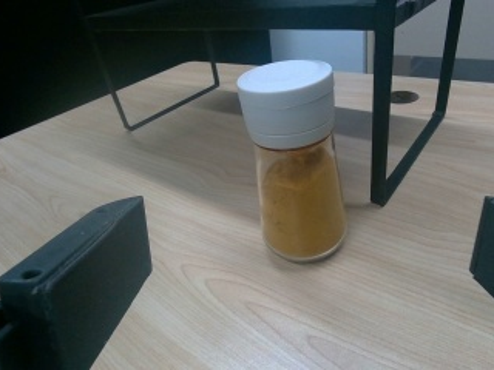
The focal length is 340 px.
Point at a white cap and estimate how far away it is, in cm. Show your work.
Pixel: (284, 88)
Edge pixels: (242, 111), (332, 98)
Size in the image = √((332 - 242)² + (111 - 98)²) = 91 px
Physical size ≈ 5.8 cm
Depth = focal length · physical size / size in the image = 340 · 5.8 / 91 = 21.7 cm
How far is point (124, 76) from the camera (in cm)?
91.1
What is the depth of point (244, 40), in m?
1.297
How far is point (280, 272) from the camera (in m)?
0.276
